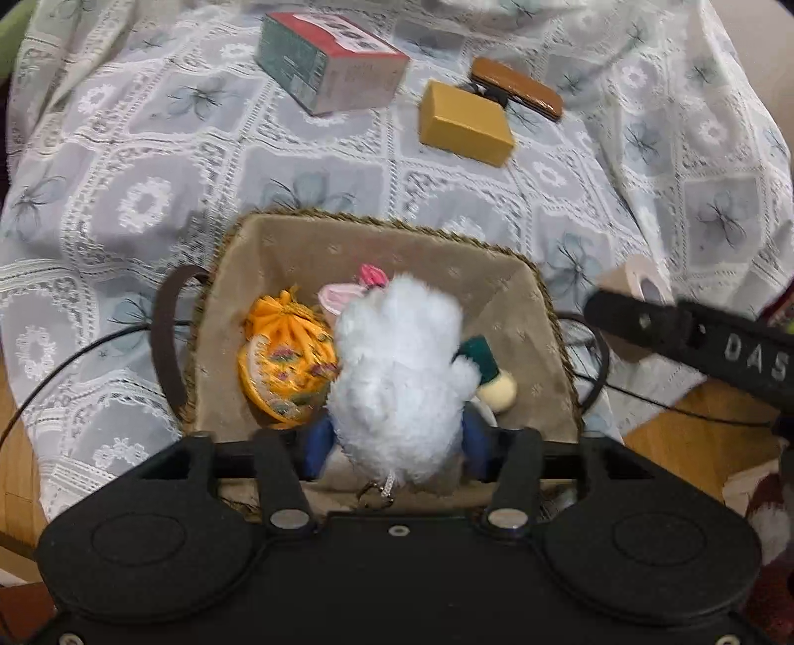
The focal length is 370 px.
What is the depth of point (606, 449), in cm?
8.1
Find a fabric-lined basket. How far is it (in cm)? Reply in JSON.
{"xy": [297, 243], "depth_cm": 23.2}
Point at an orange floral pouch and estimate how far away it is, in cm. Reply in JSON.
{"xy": [288, 357], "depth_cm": 21.0}
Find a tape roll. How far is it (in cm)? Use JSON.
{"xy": [640, 283], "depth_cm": 14.0}
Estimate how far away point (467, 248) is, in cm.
26.1
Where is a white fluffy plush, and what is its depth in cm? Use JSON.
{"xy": [399, 376], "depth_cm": 13.0}
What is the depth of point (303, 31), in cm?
24.2
